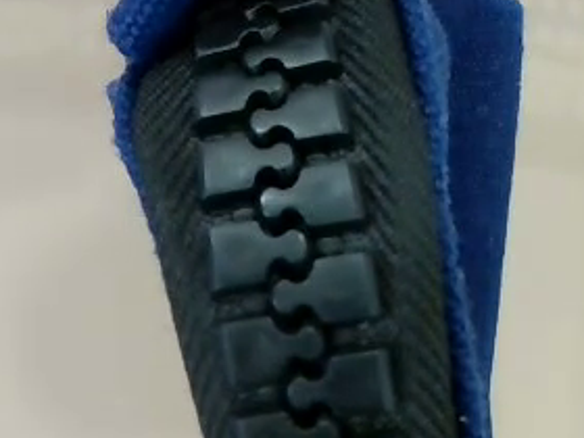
Query: How far into the scene is the surface at x=159, y=51, counting from the camera?
[A] 74 millimeters
[B] 114 millimeters
Result: [A]
Query: Range to the surface at x=184, y=222?
[A] 282 millimeters
[B] 67 millimeters
[C] 137 millimeters
Result: [B]
Query: What distance is the surface at x=65, y=224 from the camera at?
[A] 333 millimeters
[B] 488 millimeters
Result: [A]
Query: Please tell me the depth of the surface at x=21, y=90 as seen from the camera.
[A] 320 millimeters
[B] 561 millimeters
Result: [A]
Query: Camera distance of the surface at x=53, y=315?
[A] 601 millimeters
[B] 341 millimeters
Result: [B]
Query: Estimate how far the surface at x=38, y=311 lies from the surface at x=53, y=315 in the physical scene.
Result: 7 millimeters
Query: How far from the camera would you say the surface at x=11, y=411 is?
[A] 174 millimeters
[B] 708 millimeters
[C] 351 millimeters
[D] 1430 millimeters
Result: [C]
